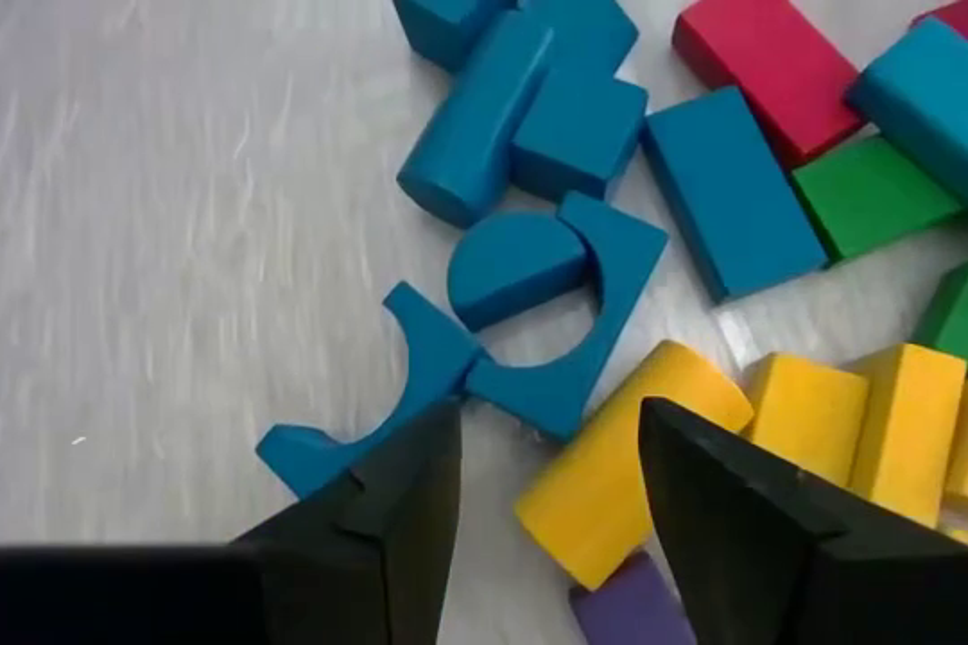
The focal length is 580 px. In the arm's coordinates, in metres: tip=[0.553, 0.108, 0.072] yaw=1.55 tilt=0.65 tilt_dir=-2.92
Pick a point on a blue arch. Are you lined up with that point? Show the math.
Blue arch: pixel (429, 369)
Where the gripper would land if lowered straight down: (562, 434)
Gap right in the picture ~ -0.033 m
Gap up in the picture ~ 0.016 m
Picture right, in the arm's axes = (cos(yaw), sin(yaw)) = (cos(1.55), sin(1.55)) = (0.021, 1.000)
Picture up, in the arm's axes = (-sin(yaw), cos(yaw)) = (-1.000, 0.021)
Move = gap right * picture right + gap up * picture up = -0.033 * (0.021, 1.000) + 0.016 * (-1.000, 0.021) = (-0.017, -0.033) m
Target = tip + move = (0.553, 0.108) + (-0.017, -0.033) = (0.536, 0.075) m
Length of the move = sqrt((-0.017)**2 + (-0.033)**2) = 0.037 m
Lined up (within 0.02 m)? 0.037 >= 0.02, so no
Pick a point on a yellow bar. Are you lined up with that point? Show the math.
Yellow bar: pixel (612, 470)
Where the gripper would land if lowered straight down: (562, 434)
Gap right in the picture ~ 0.012 m
Gap up in the picture ~ -0.009 m
Picture right, in the arm's axes = (cos(yaw), sin(yaw)) = (cos(1.55), sin(1.55)) = (0.021, 1.000)
Picture up, in the arm's axes = (-sin(yaw), cos(yaw)) = (-1.000, 0.021)
Move = gap right * picture right + gap up * picture up = 0.012 * (0.021, 1.000) + (-0.009) * (-1.000, 0.021) = (0.009, 0.012) m
Target = tip + move = (0.553, 0.108) + (0.009, 0.012) = (0.562, 0.120) m
Length of the move = sqrt(0.009**2 + 0.012**2) = 0.015 m
Lined up (within 0.02 m)? 0.015 < 0.02, so yes
